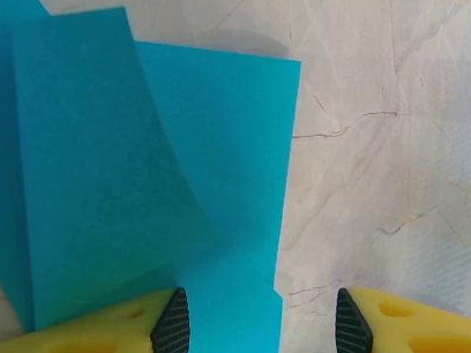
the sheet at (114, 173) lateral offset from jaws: left by 24 mm
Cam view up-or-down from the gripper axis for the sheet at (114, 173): up
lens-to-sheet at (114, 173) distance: 75 mm
